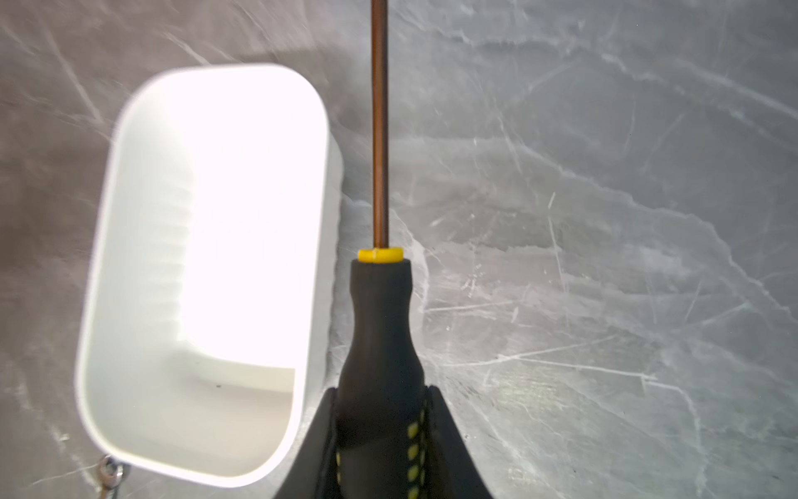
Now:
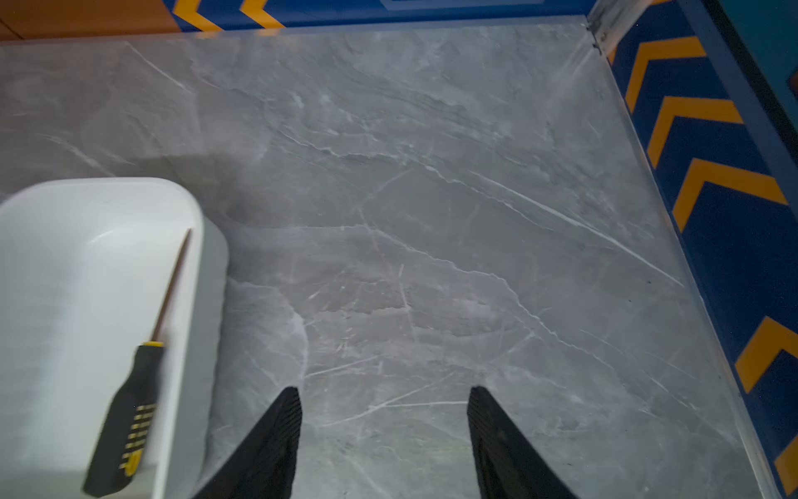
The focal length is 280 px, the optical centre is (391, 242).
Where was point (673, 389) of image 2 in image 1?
out of view
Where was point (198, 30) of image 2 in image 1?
out of view
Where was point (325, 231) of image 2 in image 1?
[453, 145]
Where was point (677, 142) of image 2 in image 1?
out of view
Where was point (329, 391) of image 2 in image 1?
[452, 331]
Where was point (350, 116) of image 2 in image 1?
out of view
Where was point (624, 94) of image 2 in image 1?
out of view
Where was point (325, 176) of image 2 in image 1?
[455, 72]
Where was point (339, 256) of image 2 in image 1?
[470, 177]
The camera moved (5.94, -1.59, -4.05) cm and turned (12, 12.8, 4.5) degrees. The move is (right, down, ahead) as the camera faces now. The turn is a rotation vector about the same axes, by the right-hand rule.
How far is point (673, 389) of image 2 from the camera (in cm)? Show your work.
Same point in image 1: out of view, so can't triangulate
Estimated depth ≈ 25.0 cm
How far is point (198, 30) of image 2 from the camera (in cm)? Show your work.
Same point in image 1: out of view, so can't triangulate
Estimated depth ≈ 37.8 cm
